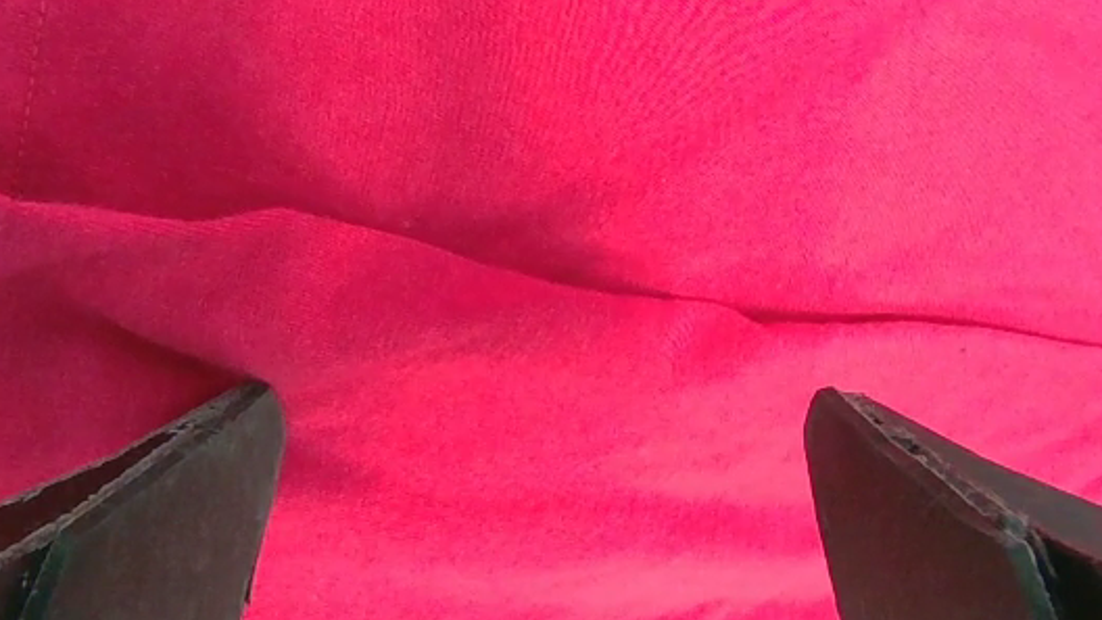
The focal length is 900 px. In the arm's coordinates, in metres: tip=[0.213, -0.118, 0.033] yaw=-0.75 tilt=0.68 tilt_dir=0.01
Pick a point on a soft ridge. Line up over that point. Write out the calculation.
Soft ridge: pixel (520, 280)
Going straight down, the gripper lands at: (494, 350)
Error right in the image ≈ 0.007 m
Error up in the image ≈ 0.011 m
Image right, in the arm's axes = (cos(yaw), sin(yaw)) = (cos(-0.75), sin(-0.75)) = (0.732, -0.682)
Image up, in the arm's axes = (-sin(yaw), cos(yaw)) = (0.682, 0.732)
Move = error right * image right + error up * image up = 0.007 * (0.732, -0.682) + 0.011 * (0.682, 0.732) = (0.013, 0.003) m
Target = tip + move = (0.213, -0.118) + (0.013, 0.003) = (0.226, -0.115) m
Distance to move = sqrt(0.013^2 + 0.003^2) = 0.013 m
Already lined up (within 0.02 m)? 0.013 < 0.02, so yes
